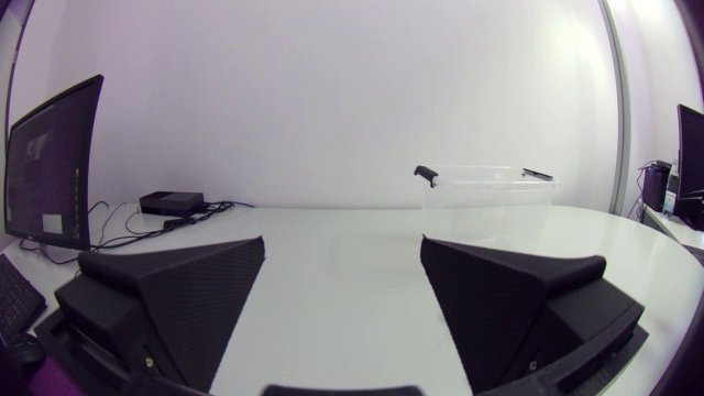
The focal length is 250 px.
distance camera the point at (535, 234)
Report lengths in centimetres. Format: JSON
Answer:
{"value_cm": 37.8}
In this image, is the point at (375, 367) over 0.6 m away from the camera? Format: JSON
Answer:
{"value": false}
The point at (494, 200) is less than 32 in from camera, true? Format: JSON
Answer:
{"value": true}
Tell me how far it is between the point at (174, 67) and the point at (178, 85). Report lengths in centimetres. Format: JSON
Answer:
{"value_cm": 8.1}
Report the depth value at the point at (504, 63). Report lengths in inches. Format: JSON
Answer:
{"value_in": 27.1}
